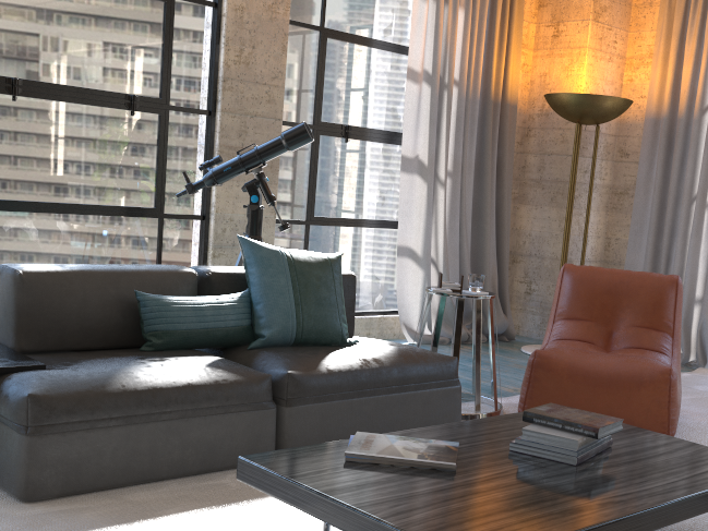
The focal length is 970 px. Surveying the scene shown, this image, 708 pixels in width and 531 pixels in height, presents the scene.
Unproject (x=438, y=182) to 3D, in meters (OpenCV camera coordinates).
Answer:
(0.59, -0.58, 6.86)

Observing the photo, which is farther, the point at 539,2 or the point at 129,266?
the point at 539,2

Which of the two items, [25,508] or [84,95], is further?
[84,95]

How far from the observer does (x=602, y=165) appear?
24.9 ft

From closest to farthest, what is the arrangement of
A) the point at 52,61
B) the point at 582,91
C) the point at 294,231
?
the point at 52,61 → the point at 294,231 → the point at 582,91

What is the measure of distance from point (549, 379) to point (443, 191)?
2.42 metres

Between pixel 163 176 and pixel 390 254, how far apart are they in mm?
1922

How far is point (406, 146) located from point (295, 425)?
11.0ft

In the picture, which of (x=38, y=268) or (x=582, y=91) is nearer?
(x=38, y=268)

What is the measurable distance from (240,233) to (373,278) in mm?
1247

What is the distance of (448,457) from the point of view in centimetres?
276

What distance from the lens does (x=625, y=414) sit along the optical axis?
180 inches

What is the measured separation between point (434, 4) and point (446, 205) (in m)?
1.38

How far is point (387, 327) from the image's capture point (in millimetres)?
6989

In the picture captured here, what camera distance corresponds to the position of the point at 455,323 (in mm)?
5072

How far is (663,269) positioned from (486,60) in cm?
202

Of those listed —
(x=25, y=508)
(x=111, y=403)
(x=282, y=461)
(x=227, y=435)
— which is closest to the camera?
(x=282, y=461)

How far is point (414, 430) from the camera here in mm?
3143

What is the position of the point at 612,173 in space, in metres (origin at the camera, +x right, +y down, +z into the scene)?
(2.07, -0.73, 7.69)

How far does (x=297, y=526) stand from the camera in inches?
120

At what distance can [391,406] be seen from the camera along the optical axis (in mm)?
4094

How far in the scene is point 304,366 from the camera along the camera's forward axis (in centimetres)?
385

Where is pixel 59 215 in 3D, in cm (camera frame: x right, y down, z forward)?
(-159, -27, 537)
